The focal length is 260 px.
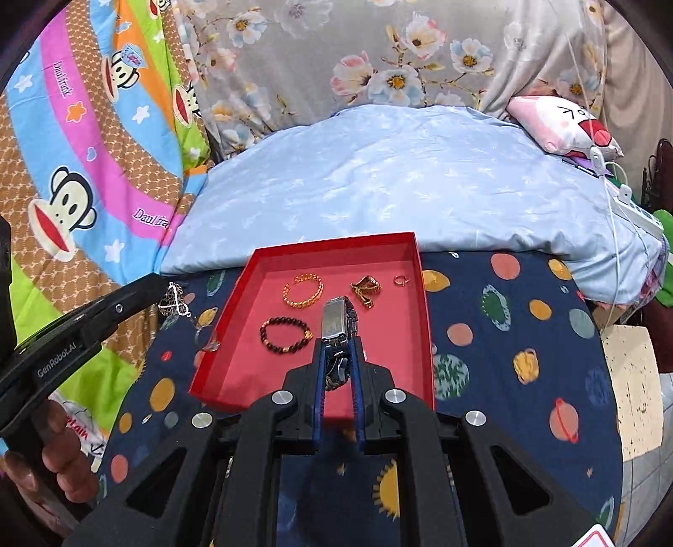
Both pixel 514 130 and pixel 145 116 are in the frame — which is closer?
pixel 145 116

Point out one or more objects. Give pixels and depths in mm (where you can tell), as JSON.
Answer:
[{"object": "dark bead bracelet", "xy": [284, 335]}, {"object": "silver necklace", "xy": [173, 299]}, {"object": "gold charm", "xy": [366, 288], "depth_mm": 329}, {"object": "white cable", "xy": [617, 252]}, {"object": "red tray", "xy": [337, 246], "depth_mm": 364}, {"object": "gold bracelet", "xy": [303, 290]}]

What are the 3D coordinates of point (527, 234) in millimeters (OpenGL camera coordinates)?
(284, 74, -311)

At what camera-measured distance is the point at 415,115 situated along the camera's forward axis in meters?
0.790

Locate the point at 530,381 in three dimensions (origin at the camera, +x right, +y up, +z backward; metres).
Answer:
(0.201, -0.103, -0.203)

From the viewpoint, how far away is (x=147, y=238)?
19.05 inches

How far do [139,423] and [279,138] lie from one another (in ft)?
3.309

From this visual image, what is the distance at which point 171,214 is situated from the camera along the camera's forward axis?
0.549 meters

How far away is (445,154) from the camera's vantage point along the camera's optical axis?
56.4 centimetres

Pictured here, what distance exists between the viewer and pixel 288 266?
39.9 centimetres

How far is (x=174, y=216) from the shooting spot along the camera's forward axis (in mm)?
561

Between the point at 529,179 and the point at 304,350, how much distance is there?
1.855 feet

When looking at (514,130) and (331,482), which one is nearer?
(331,482)

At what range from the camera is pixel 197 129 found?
76.6 cm

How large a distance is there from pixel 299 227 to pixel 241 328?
194 mm

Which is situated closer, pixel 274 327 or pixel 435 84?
pixel 274 327

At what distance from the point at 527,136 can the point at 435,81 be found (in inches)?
15.83

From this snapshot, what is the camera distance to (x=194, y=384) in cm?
23.5
